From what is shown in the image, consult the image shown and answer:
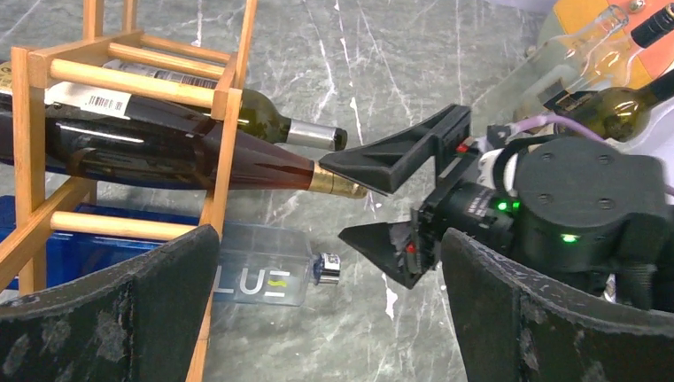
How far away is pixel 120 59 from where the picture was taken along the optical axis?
329 millimetres

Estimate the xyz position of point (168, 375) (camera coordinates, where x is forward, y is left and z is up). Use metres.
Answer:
(0.106, 0.046, -0.051)

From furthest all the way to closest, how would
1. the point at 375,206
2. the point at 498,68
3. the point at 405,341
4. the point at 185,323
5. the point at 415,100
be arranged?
the point at 498,68 > the point at 415,100 > the point at 375,206 > the point at 405,341 > the point at 185,323

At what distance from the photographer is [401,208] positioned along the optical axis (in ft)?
1.781

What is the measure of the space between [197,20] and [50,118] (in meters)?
0.342

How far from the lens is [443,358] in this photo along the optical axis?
1.580ft

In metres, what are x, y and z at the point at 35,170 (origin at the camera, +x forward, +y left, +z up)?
(0.247, 0.194, 0.013)

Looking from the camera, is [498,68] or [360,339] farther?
[498,68]

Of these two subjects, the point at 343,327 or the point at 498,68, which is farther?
the point at 498,68

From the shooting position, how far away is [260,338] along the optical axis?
425 millimetres

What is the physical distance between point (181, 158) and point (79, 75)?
93 millimetres

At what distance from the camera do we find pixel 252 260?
350 mm

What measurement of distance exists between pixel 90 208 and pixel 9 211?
0.057 meters

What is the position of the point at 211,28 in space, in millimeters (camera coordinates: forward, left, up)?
(551, 182, 235)

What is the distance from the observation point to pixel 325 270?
0.385 meters

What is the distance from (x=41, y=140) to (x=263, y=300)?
219mm

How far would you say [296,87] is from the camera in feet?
1.838

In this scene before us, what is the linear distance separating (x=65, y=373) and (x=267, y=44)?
1.866 ft

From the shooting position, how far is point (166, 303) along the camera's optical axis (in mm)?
103

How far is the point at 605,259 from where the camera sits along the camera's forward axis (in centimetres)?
21.2

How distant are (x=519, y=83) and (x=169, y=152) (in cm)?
53.3

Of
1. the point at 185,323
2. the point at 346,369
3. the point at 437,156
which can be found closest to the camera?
the point at 185,323

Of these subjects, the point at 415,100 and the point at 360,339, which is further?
the point at 415,100
